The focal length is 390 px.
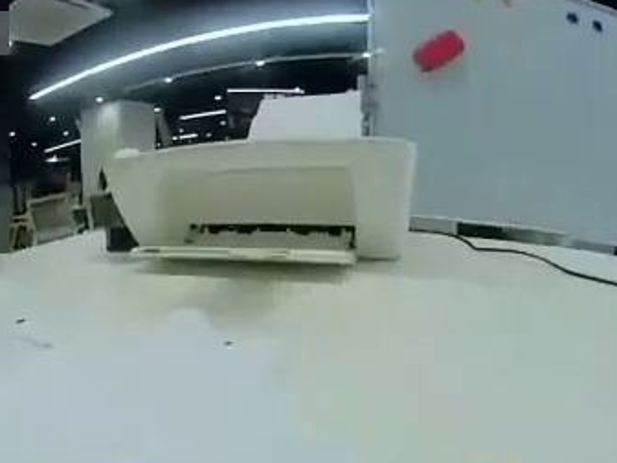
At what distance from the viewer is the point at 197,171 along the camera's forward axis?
0.496 metres

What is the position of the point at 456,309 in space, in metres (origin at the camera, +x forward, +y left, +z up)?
(0.288, -0.118, -0.059)

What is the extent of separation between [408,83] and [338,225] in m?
0.422

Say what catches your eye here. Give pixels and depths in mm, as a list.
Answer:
- whiteboard (538, 103): 696 mm
- white printer (261, 195): 507 mm
- flat white sheet (96, 454): 116 mm

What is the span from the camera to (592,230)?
2.306 feet

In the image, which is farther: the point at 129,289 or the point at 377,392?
the point at 129,289

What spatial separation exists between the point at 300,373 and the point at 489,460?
0.106 m

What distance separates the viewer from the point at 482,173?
0.745 meters

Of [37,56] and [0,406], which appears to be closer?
[0,406]

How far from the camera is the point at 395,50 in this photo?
2.440 feet

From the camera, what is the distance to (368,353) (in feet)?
0.696

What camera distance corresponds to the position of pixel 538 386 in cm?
16.3

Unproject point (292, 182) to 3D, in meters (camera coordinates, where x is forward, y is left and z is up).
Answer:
(0.486, 0.020, 0.062)

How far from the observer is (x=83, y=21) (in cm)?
263.7

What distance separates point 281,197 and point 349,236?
0.336ft

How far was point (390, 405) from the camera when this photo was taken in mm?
157

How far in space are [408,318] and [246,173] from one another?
302 millimetres

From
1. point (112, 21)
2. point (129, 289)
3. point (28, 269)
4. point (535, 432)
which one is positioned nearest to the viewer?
point (535, 432)
